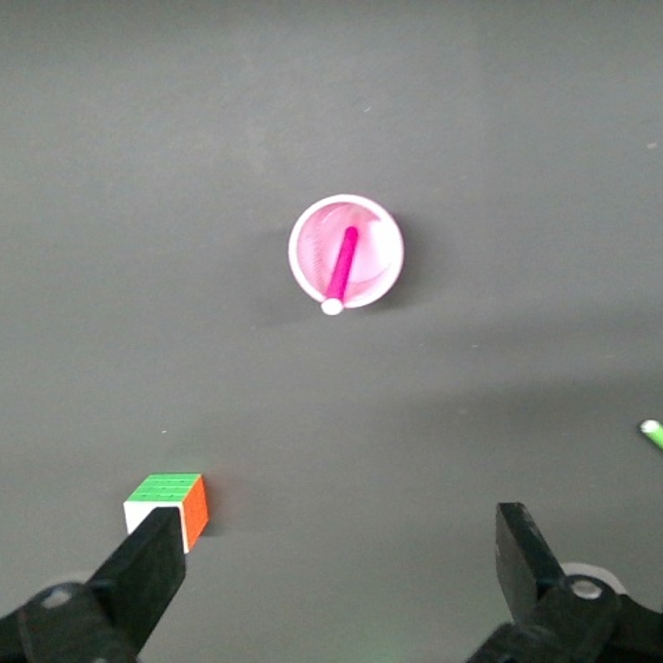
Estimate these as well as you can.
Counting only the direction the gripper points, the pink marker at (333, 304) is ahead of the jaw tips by 10.6 inches.
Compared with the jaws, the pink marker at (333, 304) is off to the left.
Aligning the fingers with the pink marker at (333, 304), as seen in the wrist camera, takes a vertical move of 2.6 inches up.
